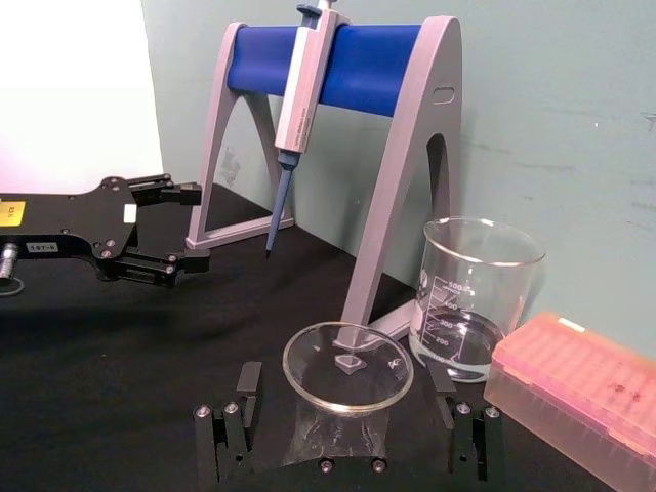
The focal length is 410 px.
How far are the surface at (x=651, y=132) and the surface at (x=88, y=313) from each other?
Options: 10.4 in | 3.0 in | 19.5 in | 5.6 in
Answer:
19.5 in
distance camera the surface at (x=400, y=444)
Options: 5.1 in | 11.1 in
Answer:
11.1 in
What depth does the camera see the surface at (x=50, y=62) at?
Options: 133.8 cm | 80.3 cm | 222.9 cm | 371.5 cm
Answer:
80.3 cm
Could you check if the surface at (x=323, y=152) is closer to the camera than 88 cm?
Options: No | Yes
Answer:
Yes
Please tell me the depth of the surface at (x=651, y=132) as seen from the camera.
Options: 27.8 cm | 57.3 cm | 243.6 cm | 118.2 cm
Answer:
27.8 cm
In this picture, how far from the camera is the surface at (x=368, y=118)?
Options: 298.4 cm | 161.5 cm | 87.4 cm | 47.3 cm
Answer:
47.3 cm
